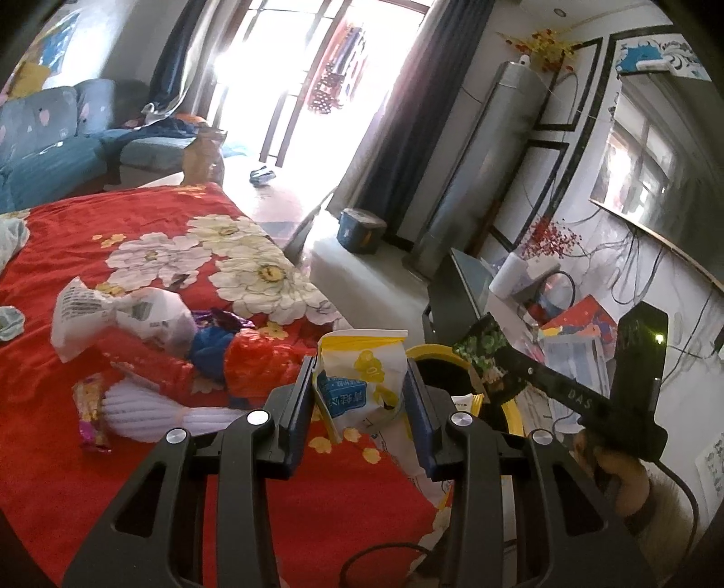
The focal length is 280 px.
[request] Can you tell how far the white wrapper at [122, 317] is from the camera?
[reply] 7.1 in
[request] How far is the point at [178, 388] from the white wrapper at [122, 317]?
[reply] 3.4 in
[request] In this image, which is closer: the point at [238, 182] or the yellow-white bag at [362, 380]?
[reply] the yellow-white bag at [362, 380]
